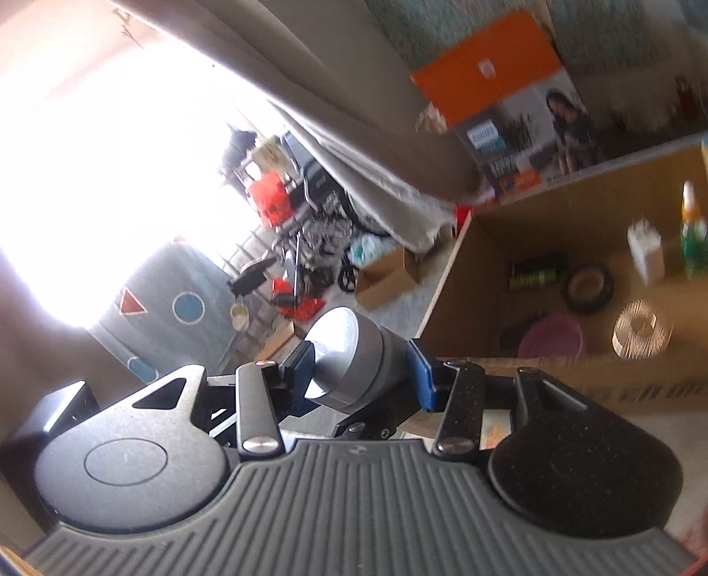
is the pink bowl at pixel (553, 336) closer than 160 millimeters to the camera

No

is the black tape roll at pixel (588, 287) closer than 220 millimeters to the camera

No

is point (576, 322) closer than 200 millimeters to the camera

No

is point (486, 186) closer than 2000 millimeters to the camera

Yes

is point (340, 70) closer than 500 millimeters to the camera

No

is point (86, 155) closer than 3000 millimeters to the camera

Yes

